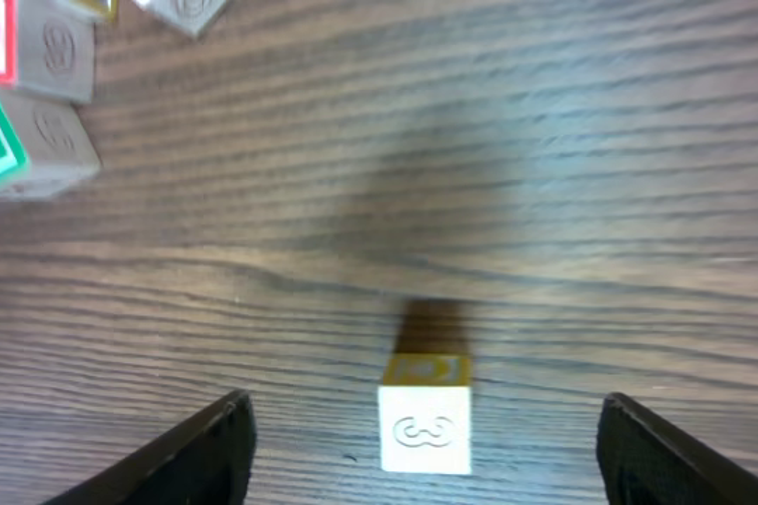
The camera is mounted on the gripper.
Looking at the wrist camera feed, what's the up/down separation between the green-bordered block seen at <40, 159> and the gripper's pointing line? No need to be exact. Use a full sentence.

In the end effector frame, the vertical misalignment between the approach axis and the green-bordered block seen at <40, 159> is 4 centimetres up.

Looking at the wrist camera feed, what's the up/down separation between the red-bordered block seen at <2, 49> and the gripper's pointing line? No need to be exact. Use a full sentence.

In the end effector frame, the vertical misalignment between the approach axis and the red-bordered block seen at <2, 49> is 7 centimetres up.

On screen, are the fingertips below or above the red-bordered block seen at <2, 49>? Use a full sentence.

In the image, the fingertips are below the red-bordered block seen at <2, 49>.

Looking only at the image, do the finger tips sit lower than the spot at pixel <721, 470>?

No.

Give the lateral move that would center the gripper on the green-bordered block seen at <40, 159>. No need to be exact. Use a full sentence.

The side offset from the fingertips to the green-bordered block seen at <40, 159> works out to 13 centimetres left.

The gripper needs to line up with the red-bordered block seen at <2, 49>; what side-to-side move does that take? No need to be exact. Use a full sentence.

Compared with the fingertips, the red-bordered block seen at <2, 49> sits off to the side by 13 centimetres left.

